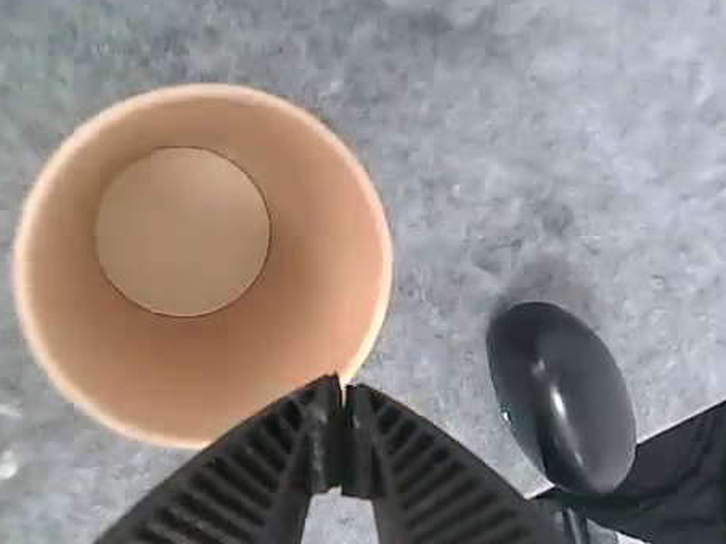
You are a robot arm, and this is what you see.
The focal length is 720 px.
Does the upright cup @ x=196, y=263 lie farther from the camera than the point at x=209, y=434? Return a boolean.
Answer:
true
